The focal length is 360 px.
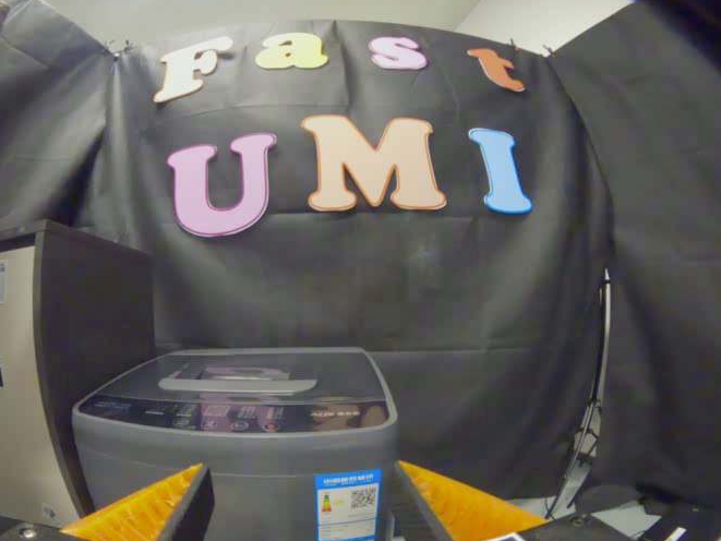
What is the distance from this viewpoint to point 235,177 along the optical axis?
0.847 m

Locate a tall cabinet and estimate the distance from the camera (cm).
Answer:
(12, 376), 22.9 cm

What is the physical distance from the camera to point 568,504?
33.70 inches

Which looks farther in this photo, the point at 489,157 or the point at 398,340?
the point at 489,157

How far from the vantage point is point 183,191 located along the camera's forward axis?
847 millimetres

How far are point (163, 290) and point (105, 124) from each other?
0.708m

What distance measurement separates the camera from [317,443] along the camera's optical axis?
0.244m

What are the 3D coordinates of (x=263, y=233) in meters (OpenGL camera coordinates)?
(-0.229, 0.105, -0.834)

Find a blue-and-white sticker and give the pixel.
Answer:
(347, 516)

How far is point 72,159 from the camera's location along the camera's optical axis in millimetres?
756

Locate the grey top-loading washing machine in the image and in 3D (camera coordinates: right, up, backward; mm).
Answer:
[241,485], at (-91, -196, -224)

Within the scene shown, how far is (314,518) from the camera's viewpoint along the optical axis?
0.224 metres

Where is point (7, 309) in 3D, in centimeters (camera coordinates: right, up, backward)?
(-37.1, -2.6, -23.8)

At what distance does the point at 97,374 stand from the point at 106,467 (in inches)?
6.59

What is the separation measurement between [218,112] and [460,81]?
74.0 centimetres

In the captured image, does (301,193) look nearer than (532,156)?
Yes

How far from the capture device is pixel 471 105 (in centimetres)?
94.1

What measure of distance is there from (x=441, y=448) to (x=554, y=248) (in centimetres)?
68.9

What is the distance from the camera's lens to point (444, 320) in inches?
33.29
